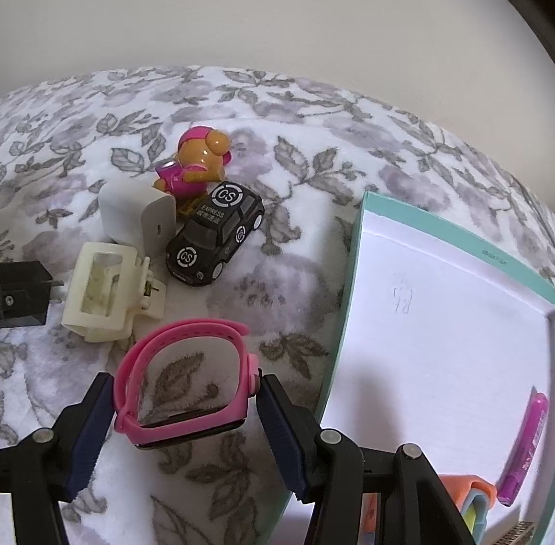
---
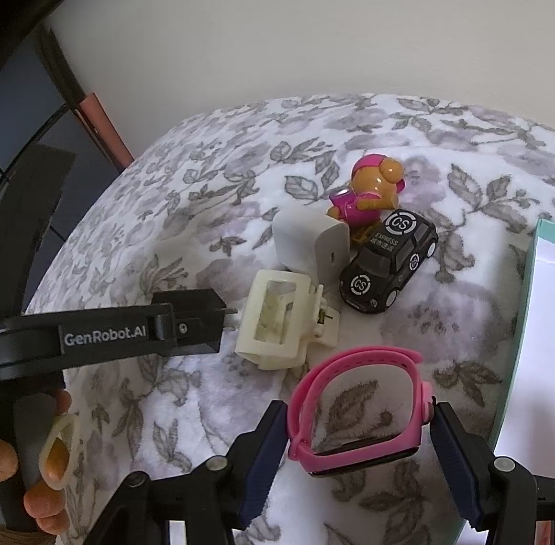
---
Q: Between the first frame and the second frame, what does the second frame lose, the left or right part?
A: Right.
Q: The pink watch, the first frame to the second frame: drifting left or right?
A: Right.
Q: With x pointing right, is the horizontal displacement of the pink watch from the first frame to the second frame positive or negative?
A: Positive.
